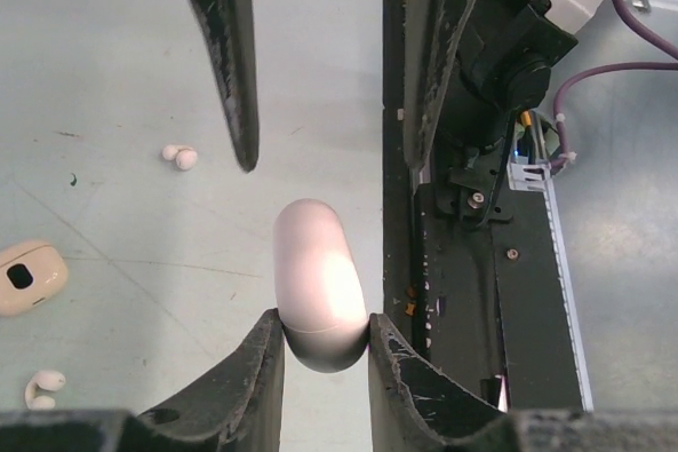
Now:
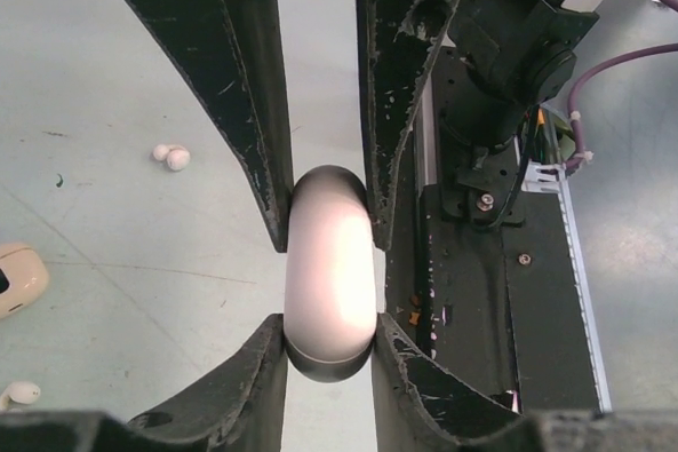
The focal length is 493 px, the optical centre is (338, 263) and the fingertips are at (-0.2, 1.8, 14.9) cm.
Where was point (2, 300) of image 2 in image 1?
[26, 294]
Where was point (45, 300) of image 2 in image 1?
[65, 294]
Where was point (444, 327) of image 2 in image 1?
[438, 317]
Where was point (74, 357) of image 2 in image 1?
[95, 347]
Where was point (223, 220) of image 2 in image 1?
[231, 217]
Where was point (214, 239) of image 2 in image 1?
[222, 236]
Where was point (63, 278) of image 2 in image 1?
[81, 273]
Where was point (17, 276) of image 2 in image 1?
[40, 271]
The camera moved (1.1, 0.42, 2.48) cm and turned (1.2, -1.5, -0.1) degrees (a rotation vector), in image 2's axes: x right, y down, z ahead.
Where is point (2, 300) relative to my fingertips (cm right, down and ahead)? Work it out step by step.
Match in image 1: (26, 294)
Lens distortion: small
Without the rotation = (26, 294) rotated by (-1.2, 1.5, 0.1) degrees = (43, 303)
Parallax in x = 43 − 2 = 41 px
Pixels from centre = 43 − 338 = -295 px
Depth = (focal length × move right − pixels from centre × move ahead) ÷ parallax = (493 × 1.1 − (-295) × 2.48) ÷ 41 = (542.3 − (-731.6)) ÷ 41 = 1273.9 ÷ 41 = 31.1 cm
Right of the camera ≈ -21.5 cm
Down from the camera ≈ 2.4 cm
Offset = (right, down, depth) − fingertips = (-21.5, 2.4, 31.1) − (-0.2, 1.8, 14.9) = (-21.3, 0.6, 16.2) cm
Between the fingers? no
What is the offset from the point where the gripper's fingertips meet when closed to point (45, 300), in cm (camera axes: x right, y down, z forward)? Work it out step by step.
Match in image 1: (65, 294)
Lens distortion: small
Without the rotation = (65, 294) rotated by (-1.2, 1.5, 0.1) degrees = (81, 303)
Parallax in x = 81 − 45 = 36 px
Pixels from centre = 81 − 338 = -257 px
Depth = (focal length × move right − pixels from centre × move ahead) ÷ parallax = (493 × 1.1 − (-257) × 2.48) ÷ 36 = (542.3 − (-637.36)) ÷ 36 = 1179.66 ÷ 36 = 32.8 cm
Right of the camera ≈ -19.7 cm
Down from the camera ≈ 2.5 cm
Offset = (right, down, depth) − fingertips = (-19.7, 2.5, 32.8) − (-0.2, 1.8, 14.9) = (-19.5, 0.7, 17.9) cm
Between the fingers? no
